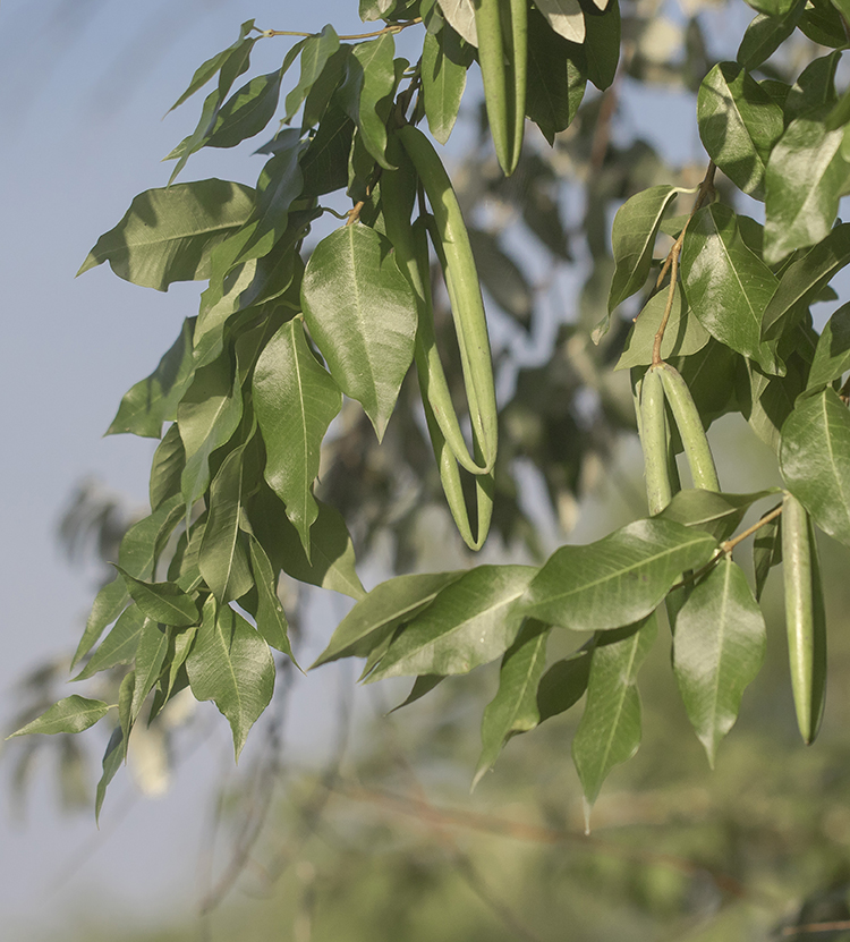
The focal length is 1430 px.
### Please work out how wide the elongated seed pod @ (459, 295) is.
12 mm

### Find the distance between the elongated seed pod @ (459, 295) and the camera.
517 mm

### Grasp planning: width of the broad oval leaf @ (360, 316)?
37 mm

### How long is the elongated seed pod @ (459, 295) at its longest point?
125 mm

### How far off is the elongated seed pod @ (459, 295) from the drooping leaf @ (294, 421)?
76 mm

